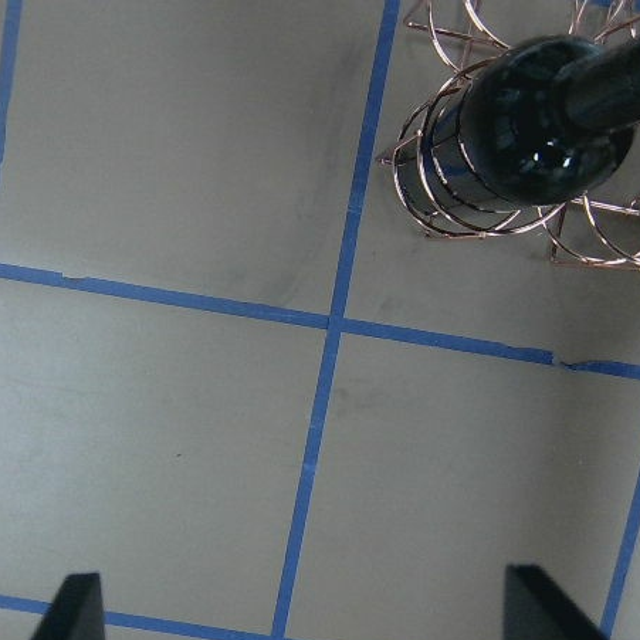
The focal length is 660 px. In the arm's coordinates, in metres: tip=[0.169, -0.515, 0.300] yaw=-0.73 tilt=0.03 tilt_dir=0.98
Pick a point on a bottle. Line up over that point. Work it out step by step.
Bottle: at (541, 124)
Going straight down, the gripper lands at: (270, 395)
Error right in the image ≈ 0.107 m
Error up in the image ≈ 0.137 m
Image right, in the arm's axes = (cos(yaw), sin(yaw)) = (cos(-0.73), sin(-0.73)) = (0.745, -0.667)
Image up, in the arm's axes = (-sin(yaw), cos(yaw)) = (0.667, 0.745)
Move = error right × image right + error up × image up = 0.107 × (0.745, -0.667) + 0.137 × (0.667, 0.745) = (0.171, 0.031) m
Target = tip + move = (0.169, -0.515) + (0.171, 0.031) = (0.340, -0.484) m
Length of the move = √(0.171² + 0.031²) = 0.174 m
Lined up before moving (within 0.02 m)? 0.174 ≥ 0.02, so no
